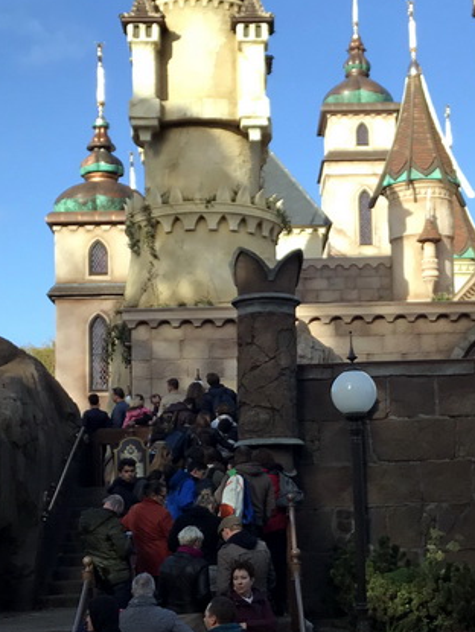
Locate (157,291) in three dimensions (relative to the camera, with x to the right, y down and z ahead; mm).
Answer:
(-1982, -599, 33190)

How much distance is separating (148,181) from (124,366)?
5.20 meters

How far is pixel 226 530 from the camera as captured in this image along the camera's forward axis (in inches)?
461

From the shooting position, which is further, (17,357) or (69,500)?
(17,357)

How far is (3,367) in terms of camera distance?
2146 centimetres

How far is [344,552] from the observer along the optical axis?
1545cm

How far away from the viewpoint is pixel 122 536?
11.5 meters

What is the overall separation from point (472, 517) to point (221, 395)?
13.1 ft

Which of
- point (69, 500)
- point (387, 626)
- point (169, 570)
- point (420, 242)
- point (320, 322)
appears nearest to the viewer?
point (169, 570)

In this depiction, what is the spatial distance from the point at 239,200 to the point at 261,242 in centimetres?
126

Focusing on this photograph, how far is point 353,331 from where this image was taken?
31.5 metres

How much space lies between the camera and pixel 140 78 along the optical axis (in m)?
35.0

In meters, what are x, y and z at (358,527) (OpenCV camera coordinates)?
(1.04, 1.82, 11.21)

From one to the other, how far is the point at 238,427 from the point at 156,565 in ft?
13.9

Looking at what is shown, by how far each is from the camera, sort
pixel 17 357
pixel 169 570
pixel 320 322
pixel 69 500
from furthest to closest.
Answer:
pixel 320 322 > pixel 17 357 > pixel 69 500 > pixel 169 570

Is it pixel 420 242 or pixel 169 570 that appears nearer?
pixel 169 570

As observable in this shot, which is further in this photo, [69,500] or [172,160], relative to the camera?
[172,160]

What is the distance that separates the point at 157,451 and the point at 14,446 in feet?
12.8

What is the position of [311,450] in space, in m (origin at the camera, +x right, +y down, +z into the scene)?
(0.90, 1.64, 16.06)

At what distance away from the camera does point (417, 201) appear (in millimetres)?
58815

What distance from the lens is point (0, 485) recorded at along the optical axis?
695 inches

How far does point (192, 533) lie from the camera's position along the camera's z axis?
39.3ft

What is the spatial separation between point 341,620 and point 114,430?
24.1ft
